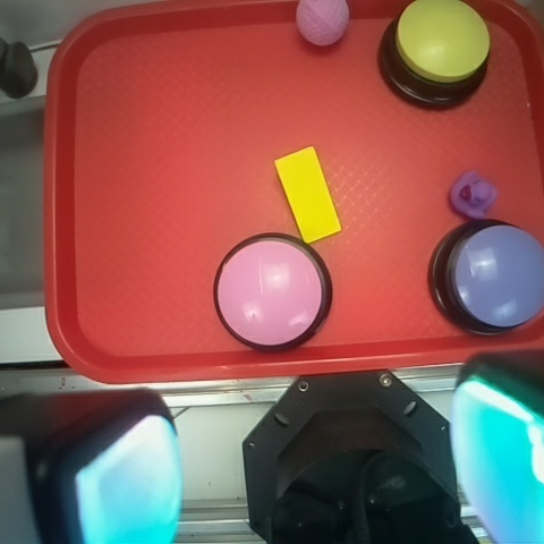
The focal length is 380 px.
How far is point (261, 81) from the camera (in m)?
0.303
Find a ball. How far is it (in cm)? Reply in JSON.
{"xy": [323, 18], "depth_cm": 28.4}
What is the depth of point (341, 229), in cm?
29.4
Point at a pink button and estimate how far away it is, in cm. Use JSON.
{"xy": [272, 290], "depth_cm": 25.6}
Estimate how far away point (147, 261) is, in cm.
29.1
